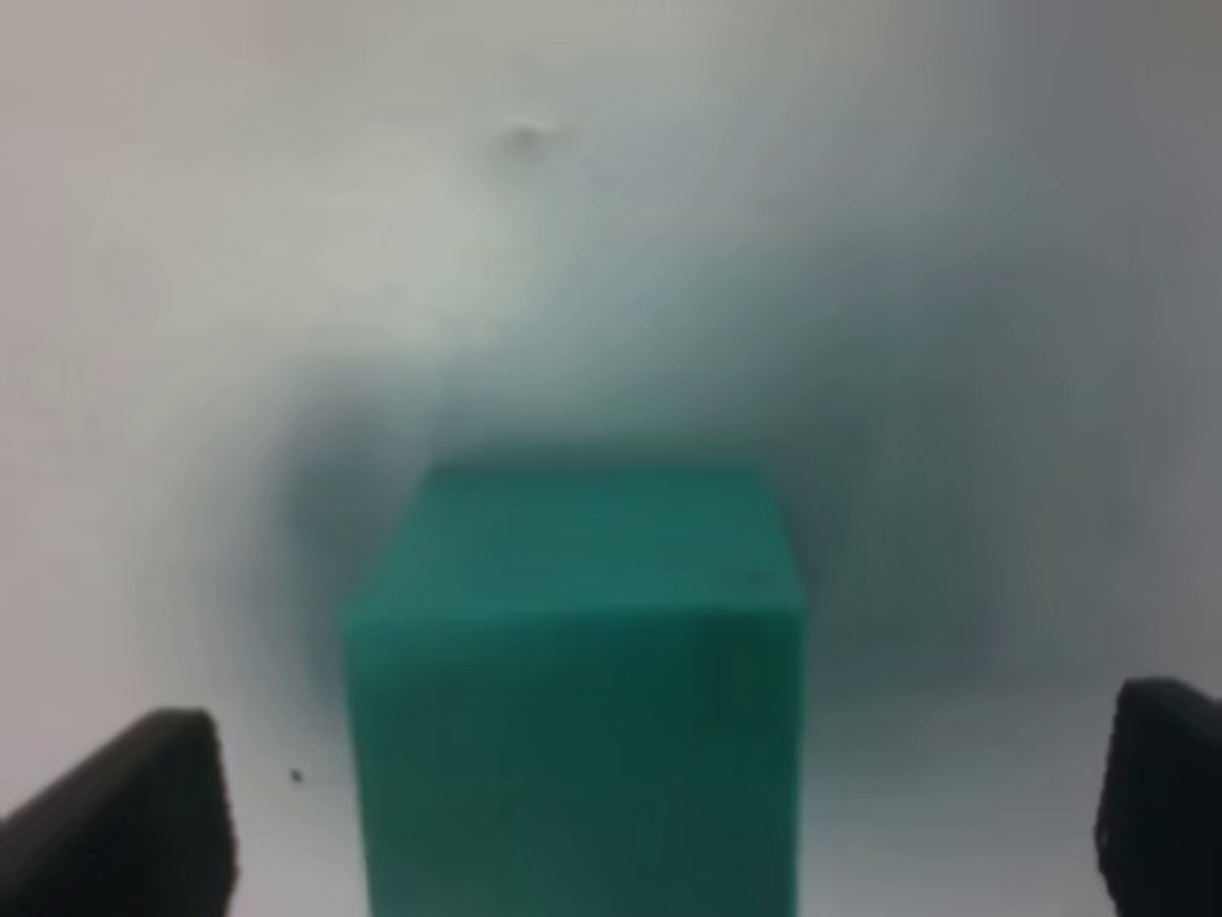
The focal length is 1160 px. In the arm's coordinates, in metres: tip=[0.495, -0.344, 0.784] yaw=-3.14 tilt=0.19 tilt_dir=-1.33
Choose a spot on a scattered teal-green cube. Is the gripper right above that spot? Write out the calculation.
Scattered teal-green cube: pixel (571, 688)
Spot straight below the gripper: (639, 749)
Offset right in the image ≈ -0.006 m
Offset up in the image ≈ 0.013 m
Image right, in the arm's axes = (cos(yaw), sin(yaw)) = (cos(-3.14), sin(-3.14)) = (-1.000, -0.002)
Image up, in the arm's axes = (-sin(yaw), cos(yaw)) = (0.002, -1.000)
Move = offset right · image right + offset up · image up = -0.006 · (-1.000, -0.002) + 0.013 · (0.002, -1.000) = (0.006, -0.013) m
New position = tip + move = (0.495, -0.344) + (0.006, -0.013) = (0.501, -0.357) m
Length of the move = √(0.006² + (-0.013)²) = 0.014 m
Lined up (within 0.02 m)? 0.014 < 0.02, so yes
